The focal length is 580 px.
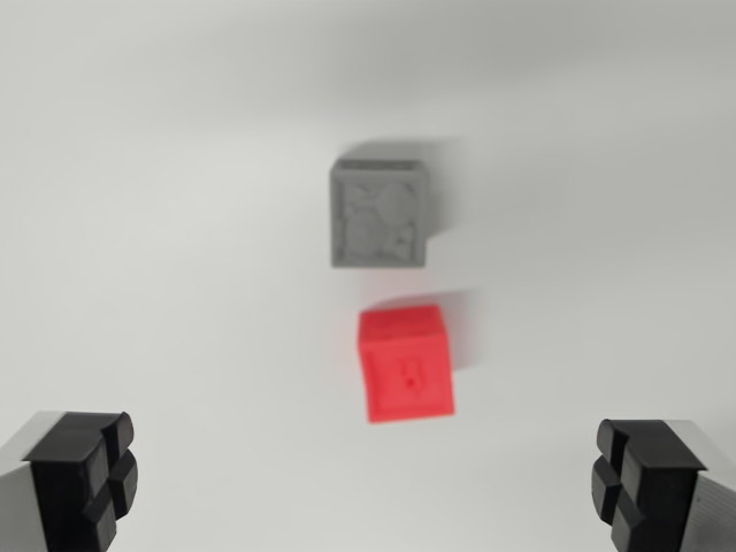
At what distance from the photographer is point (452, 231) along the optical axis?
375 mm

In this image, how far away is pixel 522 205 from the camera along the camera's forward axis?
0.37m

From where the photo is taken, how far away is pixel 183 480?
0.43 m

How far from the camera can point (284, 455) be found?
16.70 inches

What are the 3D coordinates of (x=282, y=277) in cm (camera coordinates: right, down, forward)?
(-6.3, 0.0, 38.5)

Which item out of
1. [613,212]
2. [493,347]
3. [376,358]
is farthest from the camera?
[493,347]

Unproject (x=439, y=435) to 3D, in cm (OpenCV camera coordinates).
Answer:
(4.5, 11.3, 41.8)

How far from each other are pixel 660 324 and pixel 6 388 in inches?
17.76

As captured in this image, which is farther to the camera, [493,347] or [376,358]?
[493,347]

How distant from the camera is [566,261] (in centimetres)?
38.0

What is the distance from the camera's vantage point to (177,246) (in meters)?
0.38

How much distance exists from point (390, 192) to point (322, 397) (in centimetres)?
16.7

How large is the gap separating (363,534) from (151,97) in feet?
1.11

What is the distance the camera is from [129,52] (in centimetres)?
34.5

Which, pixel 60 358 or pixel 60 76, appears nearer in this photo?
pixel 60 76

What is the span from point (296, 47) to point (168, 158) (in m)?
0.10

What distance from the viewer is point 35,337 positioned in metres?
0.40

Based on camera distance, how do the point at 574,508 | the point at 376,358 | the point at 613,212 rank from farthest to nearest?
the point at 574,508
the point at 613,212
the point at 376,358

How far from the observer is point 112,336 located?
15.66 inches

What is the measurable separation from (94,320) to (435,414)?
23.5 centimetres

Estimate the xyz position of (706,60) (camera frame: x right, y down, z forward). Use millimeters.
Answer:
(193, -128, 344)

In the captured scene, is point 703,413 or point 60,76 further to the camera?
point 703,413

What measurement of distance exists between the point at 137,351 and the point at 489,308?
241mm
